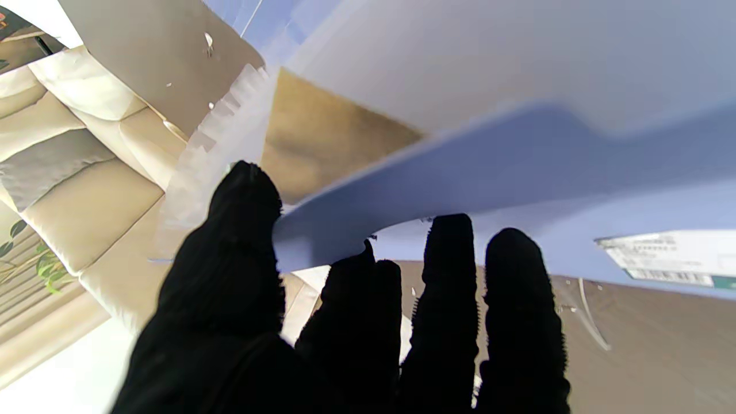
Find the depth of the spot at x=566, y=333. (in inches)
Somewhere near 10.6 in.

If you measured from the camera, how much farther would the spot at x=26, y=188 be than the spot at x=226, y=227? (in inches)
Roughly 20.8 in farther from the camera.

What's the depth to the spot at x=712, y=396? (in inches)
I'd estimate 8.3 in.

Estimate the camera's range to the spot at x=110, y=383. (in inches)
15.9 in, roughly.

